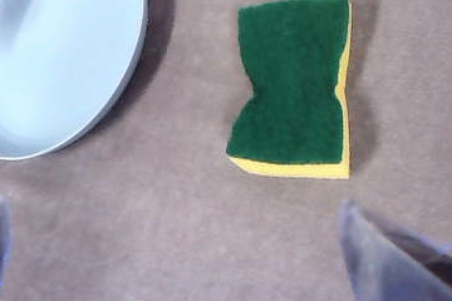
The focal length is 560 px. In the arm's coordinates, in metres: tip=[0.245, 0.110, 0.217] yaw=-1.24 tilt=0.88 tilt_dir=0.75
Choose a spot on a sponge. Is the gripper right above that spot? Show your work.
Sponge: at (290, 128)
Where the gripper would land: (346, 297)
Error right in the picture ≈ -0.013 m
Error up in the picture ≈ 0.085 m
Picture right, in the arm's axes = (cos(yaw), sin(yaw)) = (cos(-1.24), sin(-1.24)) = (0.325, -0.946)
Picture up, in the arm's axes = (-sin(yaw), cos(yaw)) = (0.946, 0.325)
Move = error right · picture right + error up · picture up = -0.013 · (0.325, -0.946) + 0.085 · (0.946, 0.325) = (0.076, 0.040) m
New position = tip + move = (0.245, 0.110) + (0.076, 0.040) = (0.321, 0.150) m
Length of the move = √(0.076² + 0.040²) = 0.086 m
Lined up (within 0.02 m)? 0.086 ≥ 0.02, so no
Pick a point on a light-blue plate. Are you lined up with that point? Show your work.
Light-blue plate: at (32, 80)
Where the gripper would land: (346, 297)
Error right in the picture ≈ -0.230 m
Error up in the picture ≈ 0.174 m
Picture right, in the arm's axes = (cos(yaw), sin(yaw)) = (cos(-1.24), sin(-1.24)) = (0.325, -0.946)
Picture up, in the arm's axes = (-sin(yaw), cos(yaw)) = (0.946, 0.325)
Move = error right · picture right + error up · picture up = -0.230 · (0.325, -0.946) + 0.174 · (0.946, 0.325) = (0.090, 0.274) m
New position = tip + move = (0.245, 0.110) + (0.090, 0.274) = (0.335, 0.384) m
Length of the move = √(0.090² + 0.274²) = 0.288 m
Lined up (within 0.02 m)? 0.288 ≥ 0.02, so no
